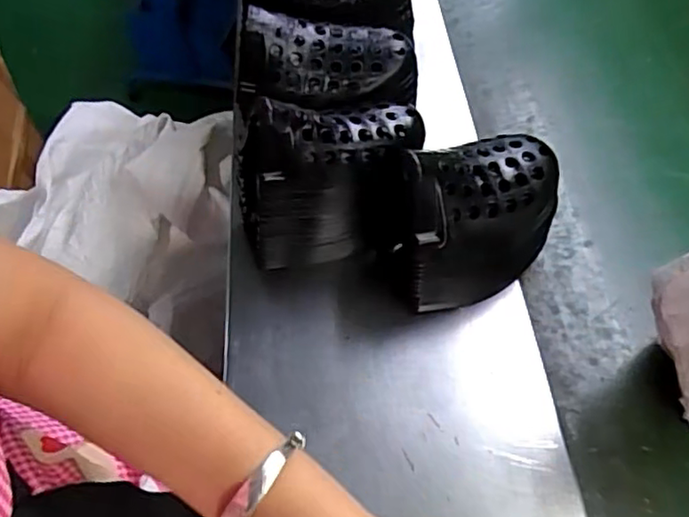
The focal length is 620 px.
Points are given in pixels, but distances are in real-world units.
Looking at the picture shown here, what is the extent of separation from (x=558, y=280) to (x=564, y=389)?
97 millimetres

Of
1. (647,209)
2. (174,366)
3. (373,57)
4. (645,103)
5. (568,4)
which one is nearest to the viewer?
(174,366)

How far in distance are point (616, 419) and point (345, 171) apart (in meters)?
0.265

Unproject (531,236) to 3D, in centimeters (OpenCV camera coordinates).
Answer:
(13.9, -1.7, 47.4)

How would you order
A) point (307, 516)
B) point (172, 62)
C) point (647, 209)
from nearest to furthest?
point (307, 516) < point (647, 209) < point (172, 62)

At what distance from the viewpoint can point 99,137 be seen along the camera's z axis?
903 millimetres

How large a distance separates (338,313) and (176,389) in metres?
0.210

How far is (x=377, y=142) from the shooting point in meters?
0.449

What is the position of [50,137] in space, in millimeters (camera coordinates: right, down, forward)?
(-433, -178, 888)

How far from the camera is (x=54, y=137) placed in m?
0.881

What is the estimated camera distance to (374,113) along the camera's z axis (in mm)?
459

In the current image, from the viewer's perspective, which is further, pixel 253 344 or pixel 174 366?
pixel 253 344

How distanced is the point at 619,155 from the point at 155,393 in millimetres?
493

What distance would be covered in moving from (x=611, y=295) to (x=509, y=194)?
0.142 m

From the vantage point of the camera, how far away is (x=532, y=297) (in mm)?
527

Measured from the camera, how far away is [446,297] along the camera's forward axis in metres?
0.482

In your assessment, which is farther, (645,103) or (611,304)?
(645,103)

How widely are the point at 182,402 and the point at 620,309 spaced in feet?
1.211

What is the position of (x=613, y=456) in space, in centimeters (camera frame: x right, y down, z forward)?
(18.8, 13.8, 45.3)

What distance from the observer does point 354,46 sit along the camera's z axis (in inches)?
19.89

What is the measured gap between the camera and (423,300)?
1.573ft

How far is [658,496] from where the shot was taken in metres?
0.439

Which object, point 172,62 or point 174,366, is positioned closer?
point 174,366
